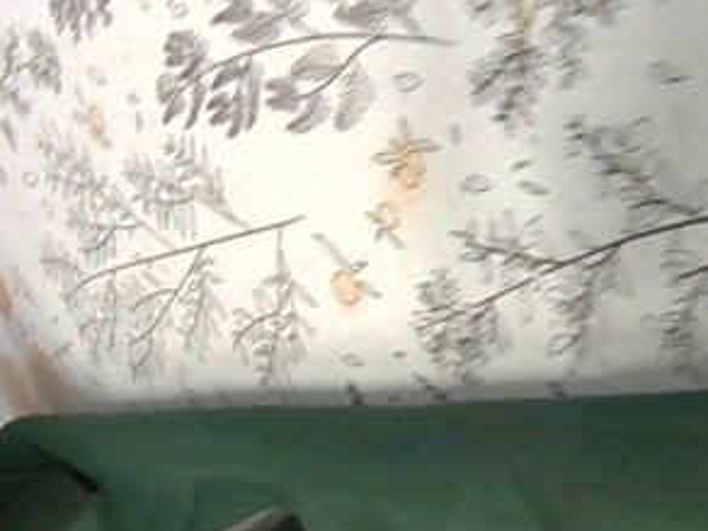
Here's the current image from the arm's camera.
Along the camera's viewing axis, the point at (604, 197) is 172 millimetres out.
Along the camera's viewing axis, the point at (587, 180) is 174 millimetres out.
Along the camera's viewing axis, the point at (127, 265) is 335 millimetres out.
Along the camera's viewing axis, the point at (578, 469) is 193 millimetres out.
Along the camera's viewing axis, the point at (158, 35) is 272 millimetres out.
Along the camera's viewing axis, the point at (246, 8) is 239 millimetres out.
